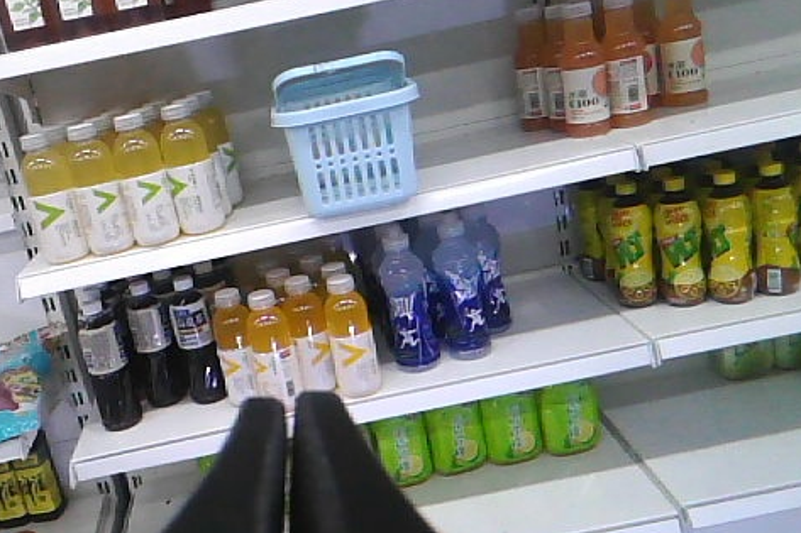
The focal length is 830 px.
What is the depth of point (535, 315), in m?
1.401
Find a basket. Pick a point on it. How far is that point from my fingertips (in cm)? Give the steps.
Where the fingertips would meet: pixel (289, 453), depth ≈ 12.0 cm
Basket: pixel (339, 109), depth ≈ 106.3 cm
Ahead = object depth − fingertip depth = 106.3 − 12.0 = 94.3 cm
Right of the fingertips ≈ 6.5 cm
Down from the fingertips ≈ -20.3 cm
Total distance = √(ahead² + right² + down²) = √(94.3² + 6.5² + (-20.3)²) = 96.7 cm
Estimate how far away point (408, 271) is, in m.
1.260
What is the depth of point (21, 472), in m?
1.549
